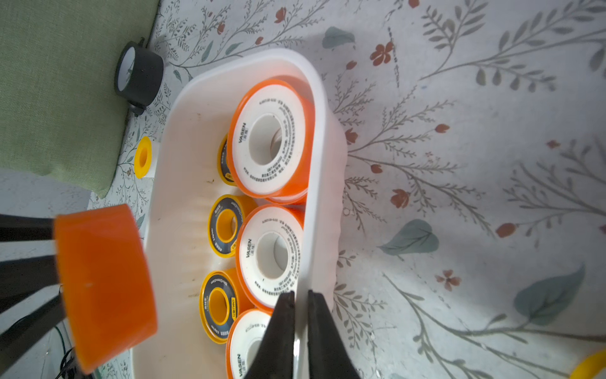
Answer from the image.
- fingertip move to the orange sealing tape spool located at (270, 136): 23 mm to the left / 49 mm up / 89 mm forward.
